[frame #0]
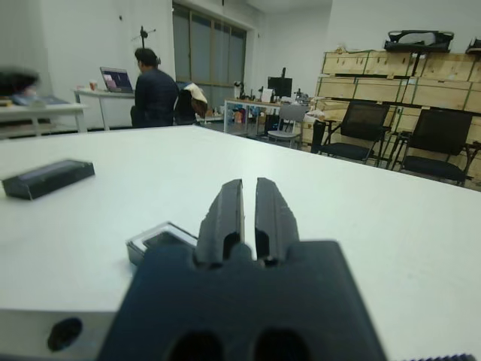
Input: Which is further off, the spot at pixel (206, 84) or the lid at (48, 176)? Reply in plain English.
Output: Looks like the spot at pixel (206, 84).
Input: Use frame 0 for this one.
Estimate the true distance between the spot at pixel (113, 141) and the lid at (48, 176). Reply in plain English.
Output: I get 0.31 m.
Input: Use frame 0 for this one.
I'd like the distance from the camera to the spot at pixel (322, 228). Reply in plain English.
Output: It's 0.32 m away.
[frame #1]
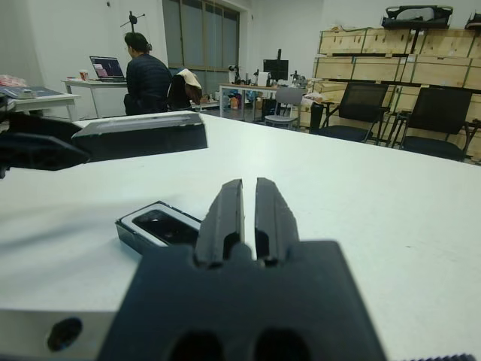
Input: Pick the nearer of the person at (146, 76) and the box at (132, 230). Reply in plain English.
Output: The box is closest.
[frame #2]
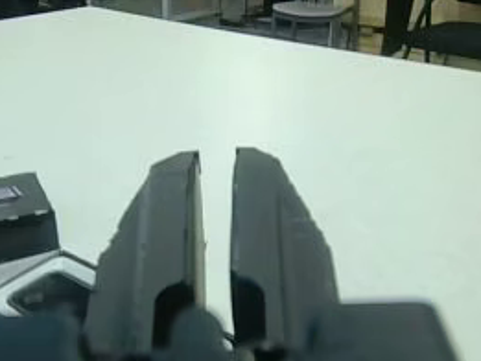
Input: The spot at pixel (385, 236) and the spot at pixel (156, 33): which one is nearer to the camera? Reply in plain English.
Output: The spot at pixel (385, 236) is in front.
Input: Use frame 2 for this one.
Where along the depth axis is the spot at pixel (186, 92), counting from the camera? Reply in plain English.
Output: Estimated at 0.54 m.
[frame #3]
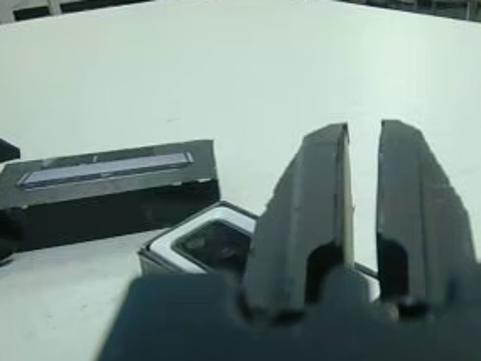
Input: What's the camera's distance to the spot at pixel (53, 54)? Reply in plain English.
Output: About 0.61 m from the camera.
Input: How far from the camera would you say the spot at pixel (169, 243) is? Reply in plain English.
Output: The spot at pixel (169, 243) sits about 0.24 m away.
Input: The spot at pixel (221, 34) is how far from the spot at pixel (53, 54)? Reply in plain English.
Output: Roughly 0.19 m in a straight line.
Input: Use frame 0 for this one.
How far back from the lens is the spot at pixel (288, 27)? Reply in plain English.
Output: 4.49 m from the camera.
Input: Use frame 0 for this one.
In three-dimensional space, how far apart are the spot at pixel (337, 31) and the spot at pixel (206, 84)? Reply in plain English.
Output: Close to 2.68 m.
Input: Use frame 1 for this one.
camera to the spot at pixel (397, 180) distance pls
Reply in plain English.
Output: The camera is 0.38 m from the spot at pixel (397, 180).
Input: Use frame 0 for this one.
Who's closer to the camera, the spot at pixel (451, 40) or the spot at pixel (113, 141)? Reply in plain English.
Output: Closer: the spot at pixel (113, 141)
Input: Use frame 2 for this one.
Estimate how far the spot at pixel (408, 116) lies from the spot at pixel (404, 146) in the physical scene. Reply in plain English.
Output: I get 0.07 m.
